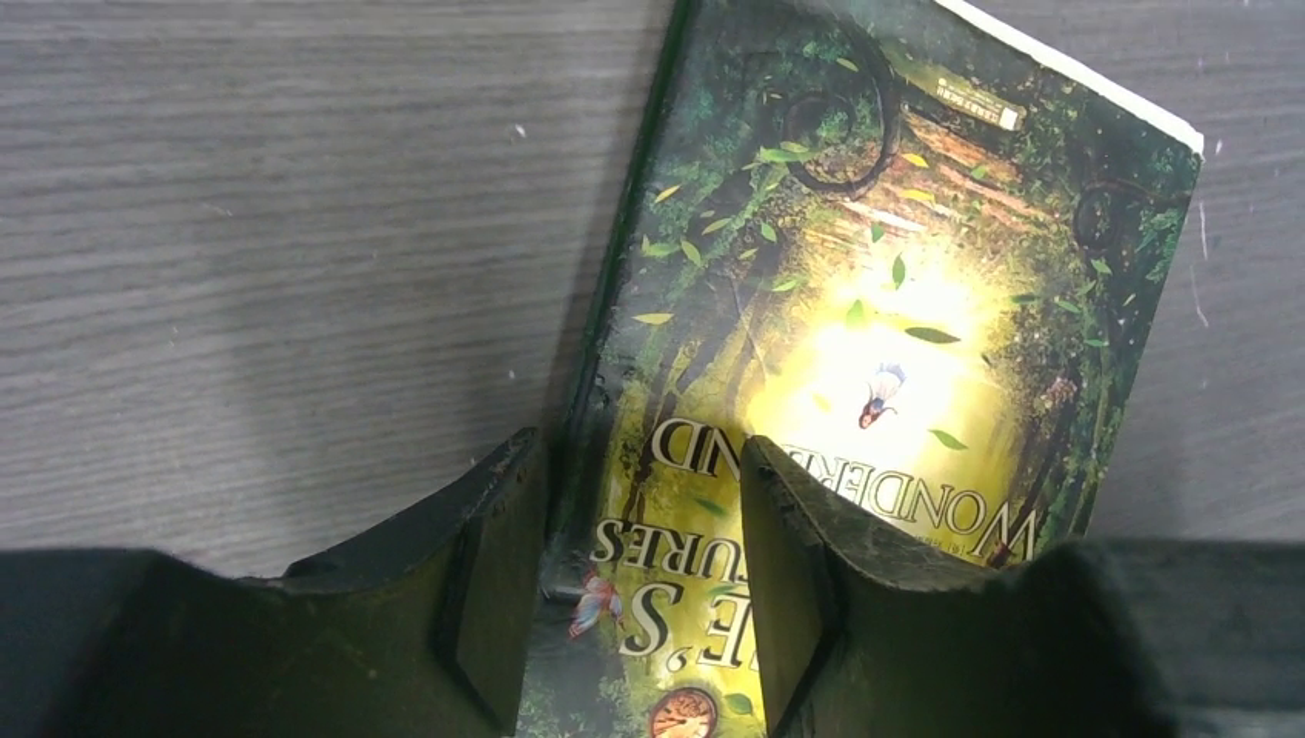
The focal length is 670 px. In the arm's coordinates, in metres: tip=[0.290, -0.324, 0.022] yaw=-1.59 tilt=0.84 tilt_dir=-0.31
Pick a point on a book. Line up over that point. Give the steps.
Book: pixel (904, 211)
Going straight down, the gripper lands at: (640, 451)
Gap right in the image ≈ 0.067 m
Gap up in the image ≈ 0.057 m
Image right, in the arm's axes = (cos(yaw), sin(yaw)) = (cos(-1.59), sin(-1.59)) = (-0.019, -1.000)
Image up, in the arm's axes = (-sin(yaw), cos(yaw)) = (1.000, -0.019)
Move = gap right × image right + gap up × image up = 0.067 × (-0.019, -1.000) + 0.057 × (1.000, -0.019) = (0.056, -0.068) m
Target = tip + move = (0.290, -0.324) + (0.056, -0.068) = (0.346, -0.392) m
Distance to move = √(0.056² + (-0.068)²) = 0.088 m
Lined up already (within 0.02 m)? 0.088 ≥ 0.02, so no
